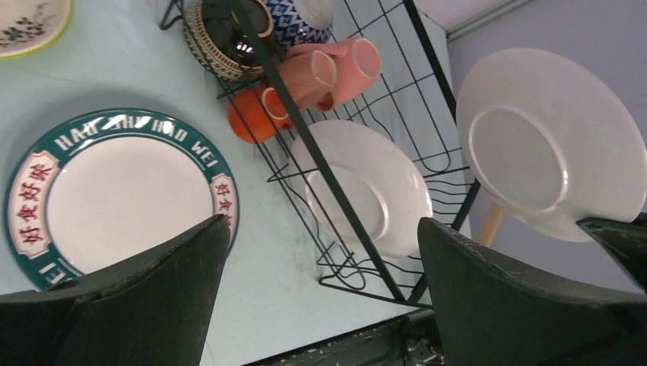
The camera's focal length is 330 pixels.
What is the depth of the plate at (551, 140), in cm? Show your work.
Physical size ~ 13.5 cm
Edge pixels: (503, 206), (601, 82)
Size in the image = sqrt((601 - 503)**2 + (206 - 82)**2) = 158 px
Distance = focal length * physical size / size in the image = 330 * 13.5 / 158 = 28.2 cm
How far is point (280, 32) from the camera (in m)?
0.451
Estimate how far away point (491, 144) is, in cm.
31.3
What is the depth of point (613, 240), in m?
0.264
